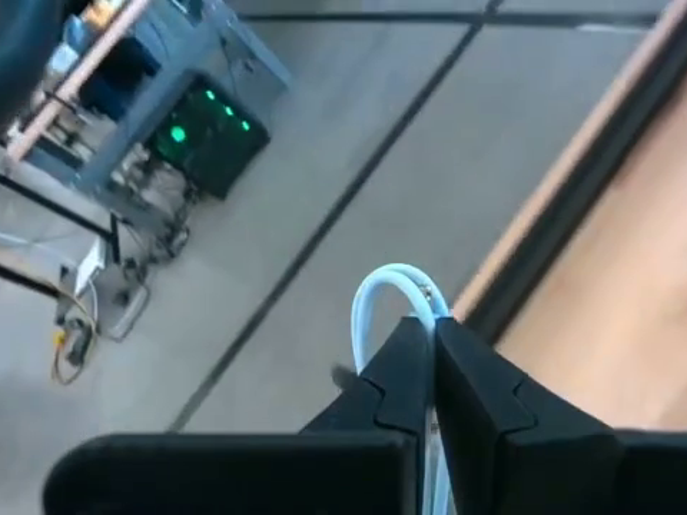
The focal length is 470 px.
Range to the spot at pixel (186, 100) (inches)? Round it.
The depth is 98 in.
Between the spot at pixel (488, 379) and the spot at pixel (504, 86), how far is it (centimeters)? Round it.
Straight line: 186 cm.
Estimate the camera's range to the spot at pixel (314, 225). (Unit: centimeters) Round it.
Around 206 cm.
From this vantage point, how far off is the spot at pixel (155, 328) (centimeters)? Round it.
Looks like 252 cm.
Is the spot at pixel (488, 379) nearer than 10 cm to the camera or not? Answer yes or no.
Yes
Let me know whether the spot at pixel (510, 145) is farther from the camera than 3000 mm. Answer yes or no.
No
